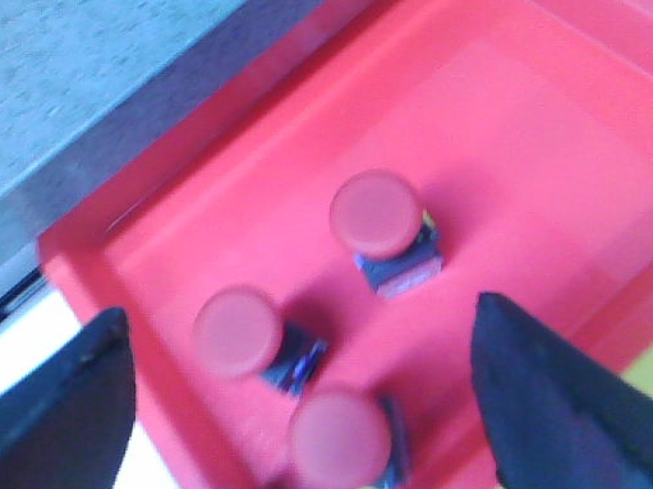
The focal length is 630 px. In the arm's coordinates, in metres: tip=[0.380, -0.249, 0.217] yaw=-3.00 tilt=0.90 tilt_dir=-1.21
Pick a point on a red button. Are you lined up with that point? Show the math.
Red button: pixel (377, 210)
Going straight down, the gripper lands at: (432, 456)
Error right in the image ≈ -0.003 m
Error up in the image ≈ 0.084 m
Image right, in the arm's axes = (cos(yaw), sin(yaw)) = (cos(-3.00), sin(-3.00)) = (-0.990, -0.141)
Image up, in the arm's axes = (-sin(yaw), cos(yaw)) = (0.141, -0.990)
Move = error right × image right + error up × image up = -0.003 × (-0.990, -0.141) + 0.084 × (0.141, -0.990) = (0.015, -0.083) m
Goal = tip + move = (0.380, -0.249) + (0.015, -0.083) = (0.395, -0.332) m
Length of the move = √(0.015² + (-0.083)²) = 0.084 m
Lined up (within 0.02 m)? 0.084 ≥ 0.02, so no
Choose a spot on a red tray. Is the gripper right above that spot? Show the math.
Red tray: pixel (507, 73)
Going straight down, the gripper lands at: (432, 456)
Error right in the image ≈ 0.064 m
Error up in the image ≈ 0.189 m
Image right, in the arm's axes = (cos(yaw), sin(yaw)) = (cos(-3.00), sin(-3.00)) = (-0.990, -0.141)
Image up, in the arm's axes = (-sin(yaw), cos(yaw)) = (0.141, -0.990)
Move = error right × image right + error up × image up = 0.064 × (-0.990, -0.141) + 0.189 × (0.141, -0.990) = (-0.037, -0.196) m
Goal = tip + move = (0.380, -0.249) + (-0.037, -0.196) = (0.343, -0.445) m
Length of the move = √((-0.037)² + (-0.196)²) = 0.199 m
Lined up (within 0.02 m)? 0.199 ≥ 0.02, so no
